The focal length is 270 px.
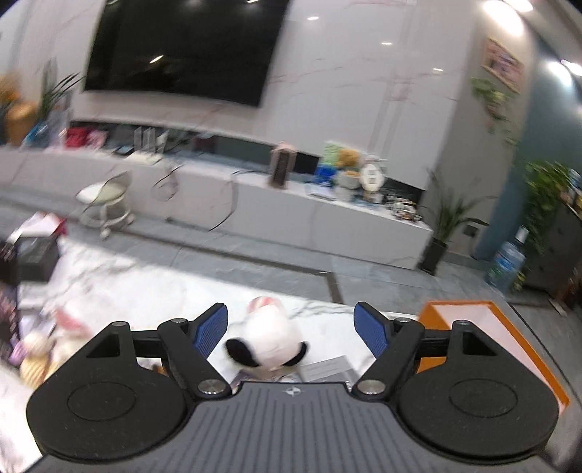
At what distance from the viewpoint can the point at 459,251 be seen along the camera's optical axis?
1982 mm

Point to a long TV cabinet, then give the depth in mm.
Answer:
(327, 215), 1468 mm

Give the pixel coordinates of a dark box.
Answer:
(33, 255)

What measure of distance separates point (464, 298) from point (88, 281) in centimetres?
190.6

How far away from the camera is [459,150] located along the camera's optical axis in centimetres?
157.2

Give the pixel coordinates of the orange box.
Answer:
[521,341]

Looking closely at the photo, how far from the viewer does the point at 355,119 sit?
1.470m

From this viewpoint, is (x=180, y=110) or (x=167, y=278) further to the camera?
(x=180, y=110)

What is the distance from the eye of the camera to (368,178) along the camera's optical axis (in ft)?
5.037

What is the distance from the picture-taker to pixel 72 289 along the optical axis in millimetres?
341

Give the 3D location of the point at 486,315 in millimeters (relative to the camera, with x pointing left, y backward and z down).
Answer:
(-402, -443, 150)

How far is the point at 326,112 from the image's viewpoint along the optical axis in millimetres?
1447

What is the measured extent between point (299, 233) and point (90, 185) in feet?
4.290

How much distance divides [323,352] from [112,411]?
0.392 meters

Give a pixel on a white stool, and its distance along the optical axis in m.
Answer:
[107, 197], 1.086 m

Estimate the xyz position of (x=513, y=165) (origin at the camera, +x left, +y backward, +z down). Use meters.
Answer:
(-1.812, -1.601, -0.640)

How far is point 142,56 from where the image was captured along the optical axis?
3.605ft

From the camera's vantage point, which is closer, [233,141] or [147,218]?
[147,218]

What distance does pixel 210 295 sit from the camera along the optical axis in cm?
44.6

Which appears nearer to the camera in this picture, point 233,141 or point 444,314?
point 444,314

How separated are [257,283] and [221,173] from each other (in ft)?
2.129
